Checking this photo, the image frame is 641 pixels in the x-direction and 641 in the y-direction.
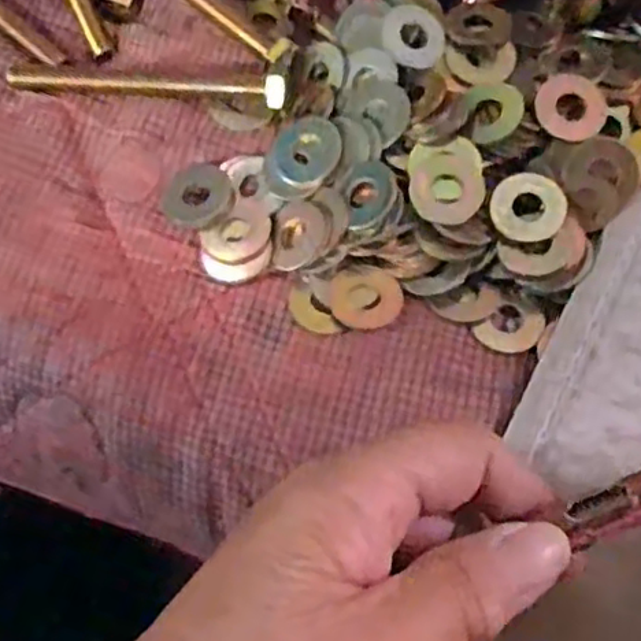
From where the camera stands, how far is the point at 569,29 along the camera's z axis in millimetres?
294

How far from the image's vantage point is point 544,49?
290 mm

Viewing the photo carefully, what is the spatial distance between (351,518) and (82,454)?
135mm

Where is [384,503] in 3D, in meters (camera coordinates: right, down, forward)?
(0.015, 0.041, 0.183)

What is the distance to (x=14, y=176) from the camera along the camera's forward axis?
0.956 ft

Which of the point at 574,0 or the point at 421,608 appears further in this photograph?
the point at 574,0

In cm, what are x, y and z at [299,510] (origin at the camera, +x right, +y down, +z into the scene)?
(-0.4, 4.2, 17.9)

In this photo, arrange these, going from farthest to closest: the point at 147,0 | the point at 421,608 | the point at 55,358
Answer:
the point at 147,0 > the point at 55,358 > the point at 421,608

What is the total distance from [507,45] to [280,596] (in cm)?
21.3

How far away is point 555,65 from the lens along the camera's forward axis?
0.939 feet

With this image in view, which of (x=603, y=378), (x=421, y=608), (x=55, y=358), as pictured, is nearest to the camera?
(x=421, y=608)

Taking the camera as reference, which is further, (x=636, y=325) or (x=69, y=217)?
(x=69, y=217)

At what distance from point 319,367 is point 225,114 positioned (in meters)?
0.105

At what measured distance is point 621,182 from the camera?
26.7cm

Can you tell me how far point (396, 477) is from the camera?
7.30 inches

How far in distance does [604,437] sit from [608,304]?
4.3 centimetres

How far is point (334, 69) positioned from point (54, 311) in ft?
0.432

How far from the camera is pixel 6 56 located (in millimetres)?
309

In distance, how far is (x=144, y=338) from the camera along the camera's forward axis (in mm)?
267

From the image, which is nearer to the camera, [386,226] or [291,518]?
[291,518]

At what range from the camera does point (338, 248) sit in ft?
0.886

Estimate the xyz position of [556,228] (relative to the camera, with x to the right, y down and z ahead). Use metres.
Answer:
(0.078, -0.031, 0.265)

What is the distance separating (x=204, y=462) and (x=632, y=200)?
166 mm
